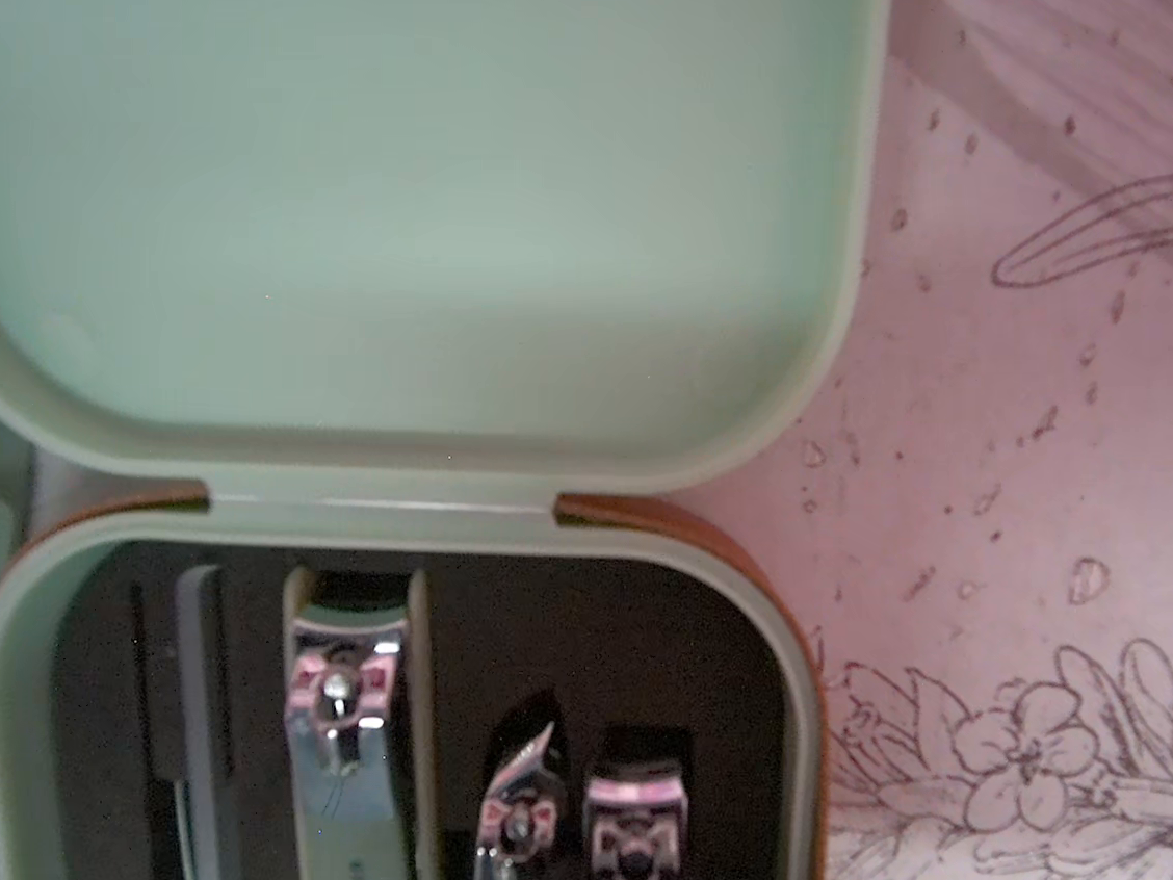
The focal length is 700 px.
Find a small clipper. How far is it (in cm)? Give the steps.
Pixel: (346, 675)
Endpoints: (300, 859), (410, 853)
Size in pixels = √((410 - 300)² + (859 - 853)²) = 110 px
True size ≈ 1.5 cm
Depth = focal length × true size / size in pixels = 700 × 1.5 / 110 = 9.5 cm
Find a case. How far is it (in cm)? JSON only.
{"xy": [373, 198], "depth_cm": 8.2}
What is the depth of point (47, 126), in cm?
8.1
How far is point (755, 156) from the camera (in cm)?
8.2
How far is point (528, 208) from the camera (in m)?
0.082
